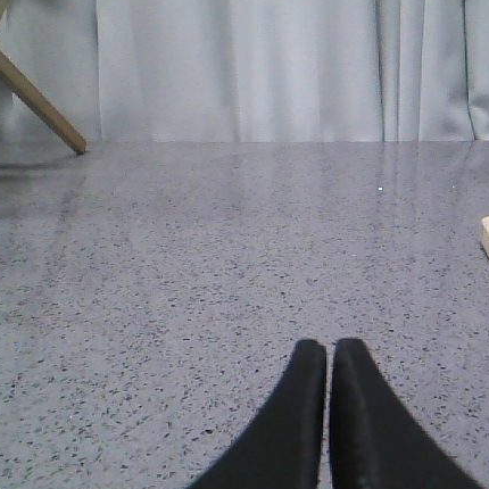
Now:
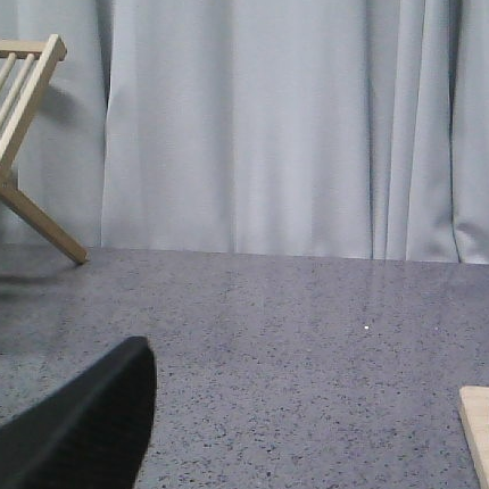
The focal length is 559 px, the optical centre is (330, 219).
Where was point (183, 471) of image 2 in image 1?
[193, 294]
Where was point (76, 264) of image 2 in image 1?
[77, 153]
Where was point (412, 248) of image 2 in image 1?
[425, 128]
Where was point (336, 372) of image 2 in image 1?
[349, 220]
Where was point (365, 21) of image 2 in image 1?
out of view
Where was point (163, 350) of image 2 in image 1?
[169, 211]
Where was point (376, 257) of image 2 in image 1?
[388, 139]
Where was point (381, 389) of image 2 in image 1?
[397, 230]
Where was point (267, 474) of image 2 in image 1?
[281, 293]
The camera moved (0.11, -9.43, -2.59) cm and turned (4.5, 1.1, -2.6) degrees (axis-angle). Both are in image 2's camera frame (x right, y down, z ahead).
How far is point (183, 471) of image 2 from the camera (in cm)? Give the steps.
Match in image 1: (193, 294)
Lens distortion: small
With the camera's turn undone = (193, 294) rotated by (-4.5, -1.1, 2.6) degrees = (175, 333)
Shift in y = 333 - 471 = -138 px
Pixels from centre = 333 - 219 = 114 px
Depth = (focal length * move down - pixels from centre * move ahead) / shift = (559 * (-9.43) - 114 * (-2.59)) / (-138) = (-5271.37 - (-295.26)) / (-138) = -4976.11 / (-138) = 36.1 cm
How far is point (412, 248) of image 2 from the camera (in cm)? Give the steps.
Match in image 1: (425, 128)
Lens distortion: small
With the camera's turn undone = (425, 128) rotated by (-4.5, -1.1, 2.6) degrees = (416, 177)
Shift in y = 177 - 248 = -71 px
Pixels from centre = 177 - 219 = -42 px
Depth = (focal length * move down - pixels from centre * move ahead) / shift = (559 * (-9.43) - (-42) * (-2.59)) / (-71) = (-5271.37 - 108.78) / (-71) = -5380.15 / (-71) = 75.8 cm
